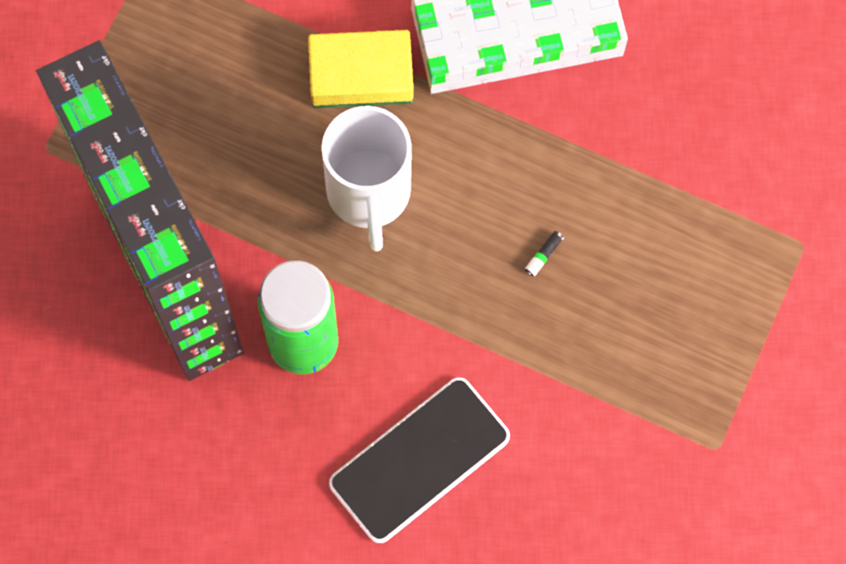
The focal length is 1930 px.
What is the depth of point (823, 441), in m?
1.65
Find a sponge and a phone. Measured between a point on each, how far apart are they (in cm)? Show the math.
Sponge: pixel (360, 69), depth ≈ 170.4 cm
Phone: pixel (419, 460), depth ≈ 163.2 cm
Difference across the image ≈ 34.3 cm
Depth difference = 170.4 − 163.2 = 7.2 cm
Distance = √(difference across the image² + depth difference²) = √(34.3² + 7.2²) = 35.0 cm
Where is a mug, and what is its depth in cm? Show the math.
Position in the image: (367, 161)
Edges: (325, 178), (410, 178)
Size in pixels = 410 − 325 = 85 px
True size ≈ 7.2 cm
Distance = focal length × true size ÷ size in pixels = 1930 × 7.2 ÷ 85 = 163.5 cm
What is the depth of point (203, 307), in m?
1.49
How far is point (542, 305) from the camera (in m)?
1.68
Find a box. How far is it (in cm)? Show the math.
Position in the image: (143, 208)
Edges: (109, 227), (179, 191)
Size in pixels = √((179 − 109)² + (227 − 191)²) = 79 px
True size ≈ 5.7 cm
Distance = focal length × true size ÷ size in pixels = 1930 × 5.7 ÷ 79 = 139.3 cm
